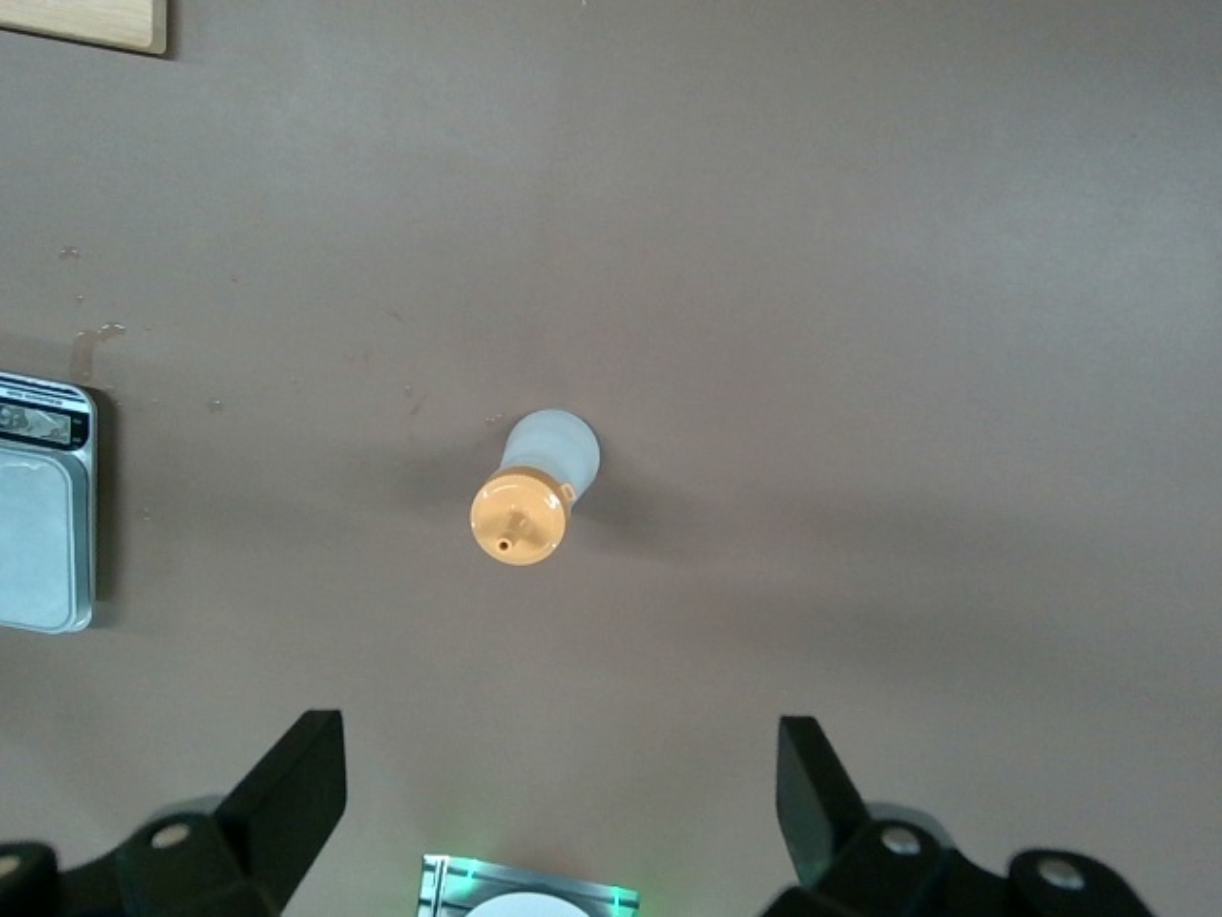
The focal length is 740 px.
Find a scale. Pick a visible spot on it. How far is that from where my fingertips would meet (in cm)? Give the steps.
Where the fingertips would meet: pixel (566, 730), depth ≈ 16.4 cm
Scale: pixel (48, 419), depth ≈ 54.8 cm
Ahead = object depth − fingertip depth = 54.8 − 16.4 = 38.4 cm
Right of the fingertips ≈ -41.4 cm
Down from the fingertips ≈ -9.2 cm
Straight-line distance = √(ahead² + right² + down²) = √(38.4² + (-41.4)² + (-9.2)²) = 57.2 cm
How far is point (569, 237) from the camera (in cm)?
51.9
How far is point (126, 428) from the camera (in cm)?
56.9
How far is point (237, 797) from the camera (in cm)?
11.7
